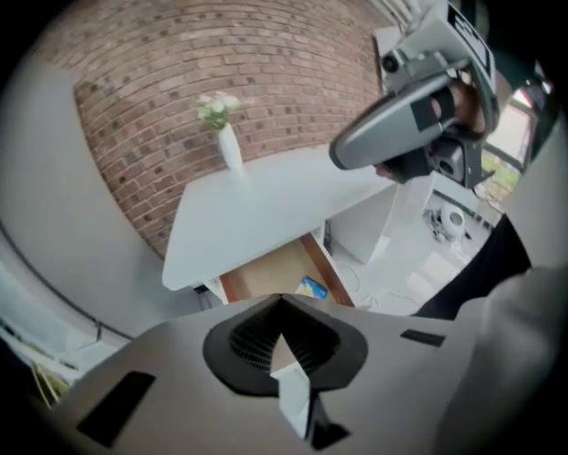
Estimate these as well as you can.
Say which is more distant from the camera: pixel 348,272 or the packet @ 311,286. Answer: pixel 348,272
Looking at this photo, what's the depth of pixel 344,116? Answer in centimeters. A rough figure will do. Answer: roughly 84cm
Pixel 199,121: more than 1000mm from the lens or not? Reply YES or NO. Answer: NO
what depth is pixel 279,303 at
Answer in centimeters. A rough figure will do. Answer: roughly 10cm
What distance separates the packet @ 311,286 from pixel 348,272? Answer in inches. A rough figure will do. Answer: roughly 27in
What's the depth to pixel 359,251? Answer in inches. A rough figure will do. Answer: roughly 39in
